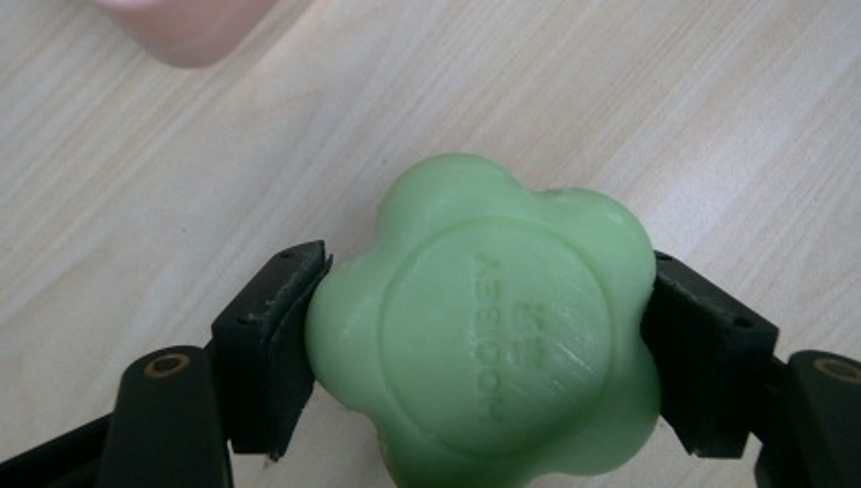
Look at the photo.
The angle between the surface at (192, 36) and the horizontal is 85°.
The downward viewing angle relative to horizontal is 88°.
